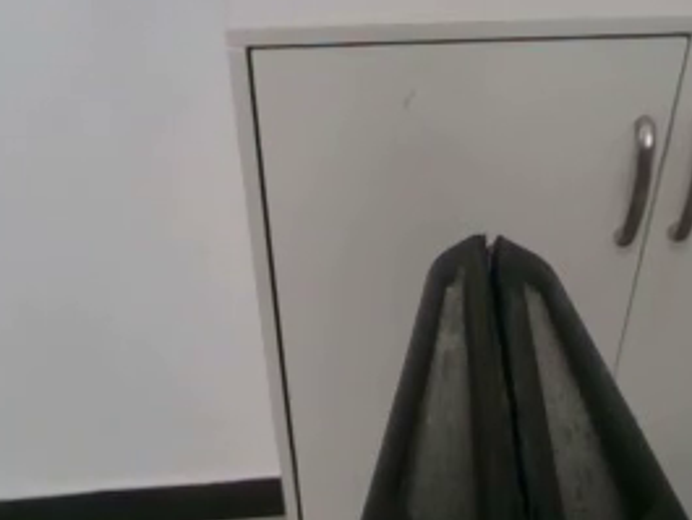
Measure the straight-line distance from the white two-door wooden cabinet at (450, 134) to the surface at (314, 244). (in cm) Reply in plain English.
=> The real-world distance between the white two-door wooden cabinet at (450, 134) and the surface at (314, 244) is approximately 11.9cm.
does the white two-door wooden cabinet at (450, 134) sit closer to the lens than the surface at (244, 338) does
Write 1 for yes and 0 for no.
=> 1
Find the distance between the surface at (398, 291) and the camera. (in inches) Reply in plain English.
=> The range from the camera to the surface at (398, 291) is 24.2in.
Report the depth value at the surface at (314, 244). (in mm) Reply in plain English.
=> The range from the camera to the surface at (314, 244) is 586mm.
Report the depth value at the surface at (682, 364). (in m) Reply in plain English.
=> The distance between the lens and the surface at (682, 364) is 0.699m.
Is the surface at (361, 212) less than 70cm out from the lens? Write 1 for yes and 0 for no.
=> 1
